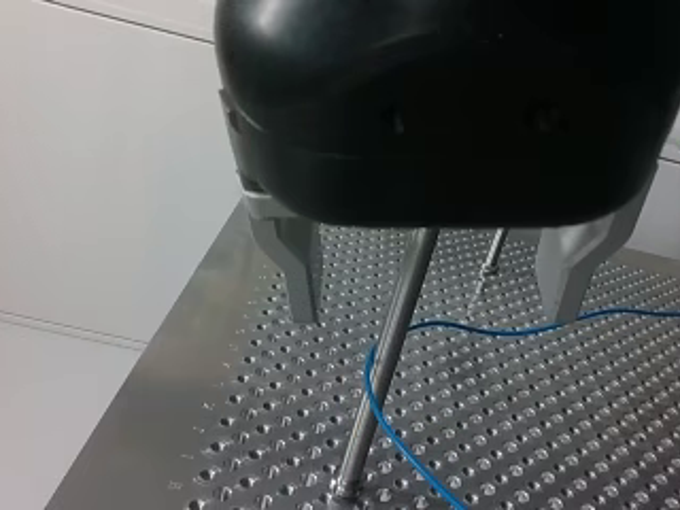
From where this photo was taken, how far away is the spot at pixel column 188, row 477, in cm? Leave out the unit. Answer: 32.2
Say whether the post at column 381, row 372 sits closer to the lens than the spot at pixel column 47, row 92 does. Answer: yep
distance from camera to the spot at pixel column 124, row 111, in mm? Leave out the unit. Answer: 1222
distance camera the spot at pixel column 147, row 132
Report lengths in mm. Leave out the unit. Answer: 1238
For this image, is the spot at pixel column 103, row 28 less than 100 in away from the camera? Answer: yep
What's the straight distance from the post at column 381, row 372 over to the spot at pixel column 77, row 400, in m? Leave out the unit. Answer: 1.148
